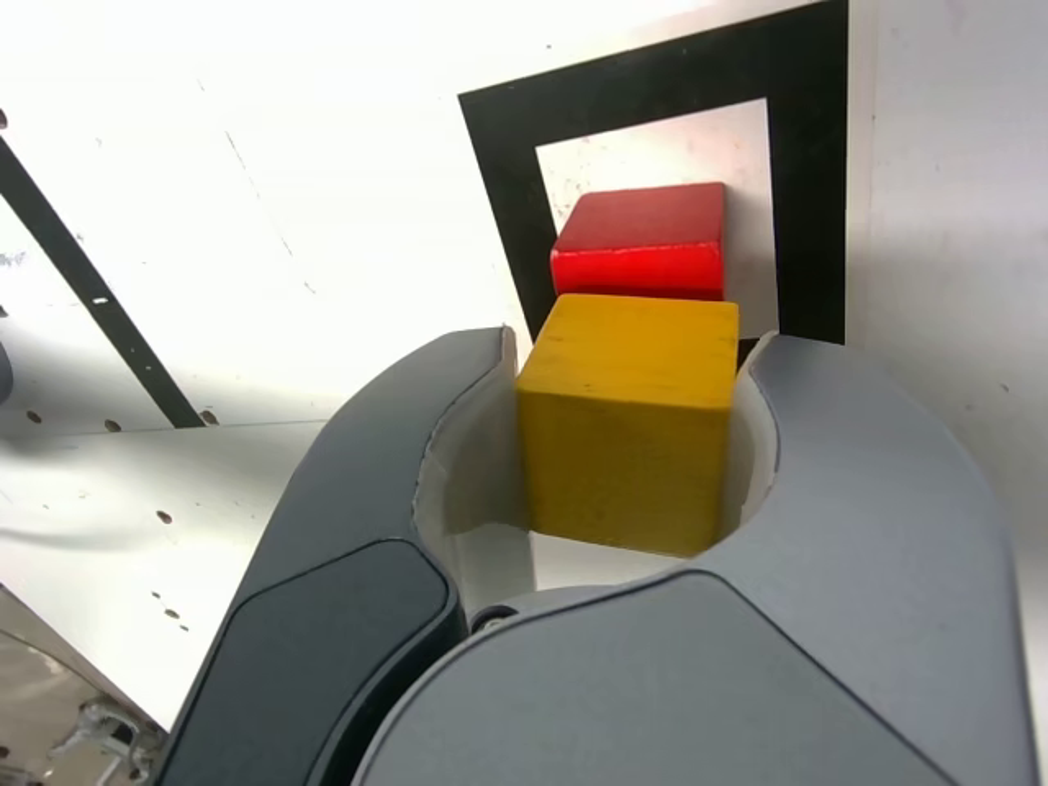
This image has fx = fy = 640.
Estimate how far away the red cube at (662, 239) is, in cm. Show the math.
Physical span ≈ 4.1 cm
Edge pixels: (557, 238), (724, 241)
Span in pixels = √((724 - 557)² + (241 - 238)²) = 167 px
Depth = focal length × physical span / span in pixels = 640 × 4.1 / 167 = 15.7 cm
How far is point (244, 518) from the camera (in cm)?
33.5
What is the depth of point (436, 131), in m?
0.184
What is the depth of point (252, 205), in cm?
21.5
